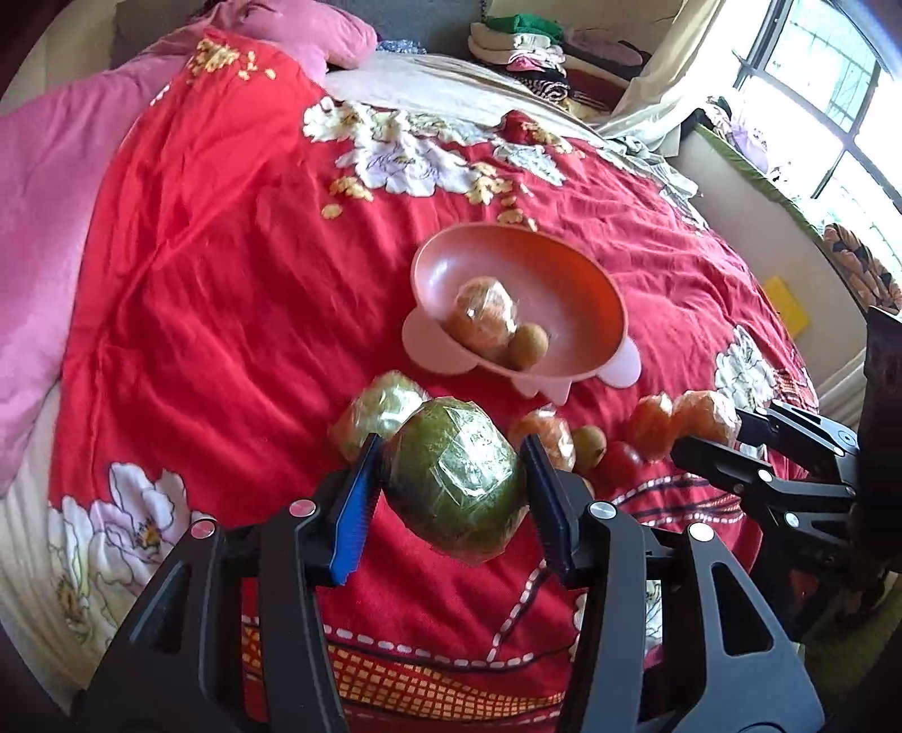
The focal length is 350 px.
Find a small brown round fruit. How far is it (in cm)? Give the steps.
Location: (527, 347)
Endpoints: (511, 338), (543, 356)
Span in the image = √((543 - 511)² + (356 - 338)²) = 37 px
Physical span ≈ 2.3 cm
Distance = focal length × physical span / span in the image = 350 × 2.3 / 37 = 21.8 cm
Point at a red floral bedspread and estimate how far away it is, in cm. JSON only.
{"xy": [264, 215], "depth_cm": 23.0}
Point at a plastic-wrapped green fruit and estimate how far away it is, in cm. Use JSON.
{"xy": [455, 487], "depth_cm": 9.0}
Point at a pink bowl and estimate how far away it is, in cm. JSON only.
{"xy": [558, 291], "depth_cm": 25.9}
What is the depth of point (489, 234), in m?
0.252
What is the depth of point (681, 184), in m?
1.168
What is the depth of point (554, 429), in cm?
16.9
